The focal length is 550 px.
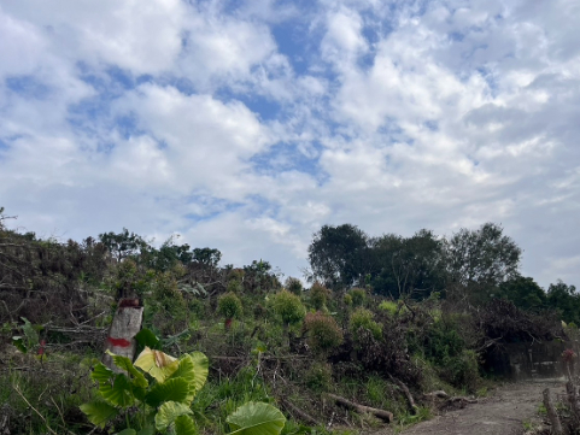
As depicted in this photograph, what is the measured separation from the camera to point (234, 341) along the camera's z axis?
9215 mm

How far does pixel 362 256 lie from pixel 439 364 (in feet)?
93.2

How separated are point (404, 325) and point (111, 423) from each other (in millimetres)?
11455

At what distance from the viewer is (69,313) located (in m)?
8.77

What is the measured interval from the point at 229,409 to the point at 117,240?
13143 mm

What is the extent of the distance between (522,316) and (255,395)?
1229 centimetres

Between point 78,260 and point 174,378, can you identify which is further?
point 78,260

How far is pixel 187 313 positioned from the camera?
11288 millimetres

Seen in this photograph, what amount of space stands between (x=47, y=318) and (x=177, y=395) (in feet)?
17.6

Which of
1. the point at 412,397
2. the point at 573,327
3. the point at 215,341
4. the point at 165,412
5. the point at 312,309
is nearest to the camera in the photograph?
the point at 165,412

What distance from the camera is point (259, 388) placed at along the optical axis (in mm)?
7454

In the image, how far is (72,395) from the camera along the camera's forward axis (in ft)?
14.6

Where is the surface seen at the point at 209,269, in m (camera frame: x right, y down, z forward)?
(-2.59, 1.69, 17.65)

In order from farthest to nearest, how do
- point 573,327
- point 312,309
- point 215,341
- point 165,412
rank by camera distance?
1. point 573,327
2. point 312,309
3. point 215,341
4. point 165,412

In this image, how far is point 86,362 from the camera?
5.82 m

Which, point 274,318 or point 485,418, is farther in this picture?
point 274,318

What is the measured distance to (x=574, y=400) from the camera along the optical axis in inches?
239

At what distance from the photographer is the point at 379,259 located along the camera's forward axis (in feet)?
133

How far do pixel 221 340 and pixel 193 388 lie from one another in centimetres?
516

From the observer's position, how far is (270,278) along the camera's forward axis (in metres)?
17.6

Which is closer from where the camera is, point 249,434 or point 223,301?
point 249,434

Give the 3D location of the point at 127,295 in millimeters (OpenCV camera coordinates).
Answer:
(-1429, 694, 4835)

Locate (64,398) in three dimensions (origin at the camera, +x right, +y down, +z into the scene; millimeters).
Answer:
(-1811, 1458, 4412)
